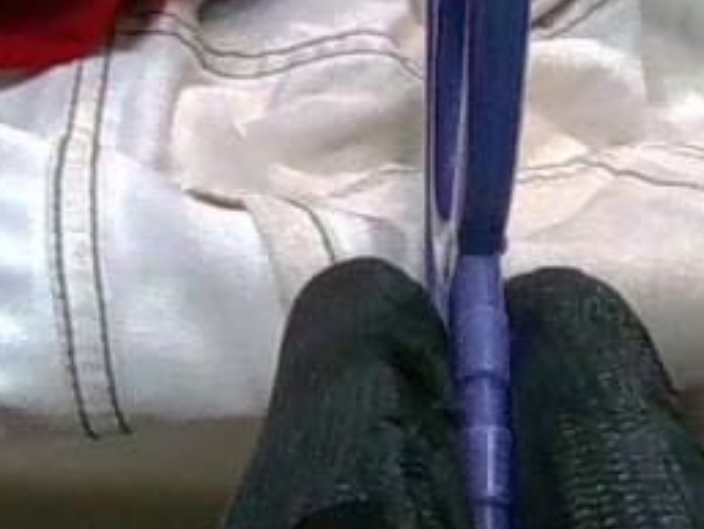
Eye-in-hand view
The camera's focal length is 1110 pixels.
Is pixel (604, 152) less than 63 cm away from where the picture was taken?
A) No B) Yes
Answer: B)
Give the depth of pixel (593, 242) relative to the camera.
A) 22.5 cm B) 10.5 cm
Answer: A)
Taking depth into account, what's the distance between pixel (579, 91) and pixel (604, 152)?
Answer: 1.9 cm
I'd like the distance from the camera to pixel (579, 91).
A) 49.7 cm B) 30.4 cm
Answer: B)
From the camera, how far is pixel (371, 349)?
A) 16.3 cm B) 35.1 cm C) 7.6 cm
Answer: C)
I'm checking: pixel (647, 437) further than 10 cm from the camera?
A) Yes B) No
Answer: B)
